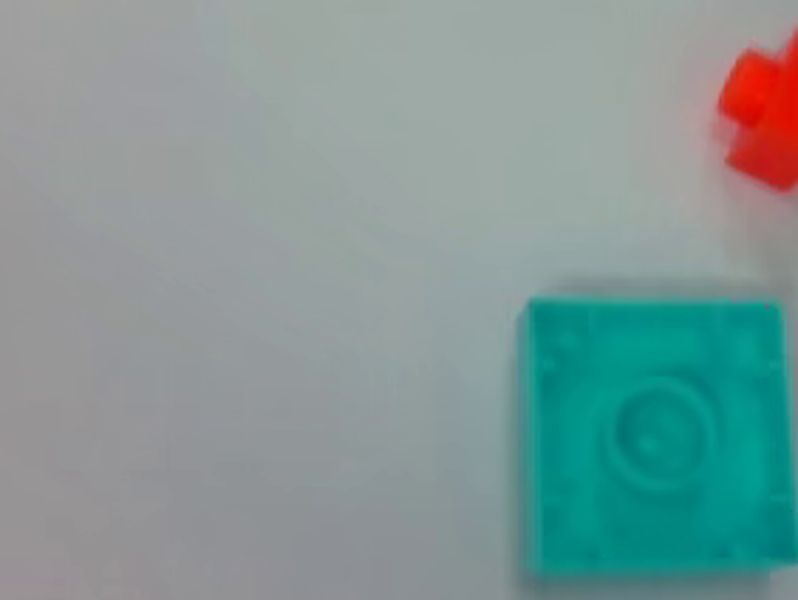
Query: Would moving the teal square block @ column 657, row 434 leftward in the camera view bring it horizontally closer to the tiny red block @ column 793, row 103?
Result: No.
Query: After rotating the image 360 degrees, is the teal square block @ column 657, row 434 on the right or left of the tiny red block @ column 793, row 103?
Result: Left.
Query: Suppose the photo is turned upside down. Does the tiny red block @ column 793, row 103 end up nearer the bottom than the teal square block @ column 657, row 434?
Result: Yes.
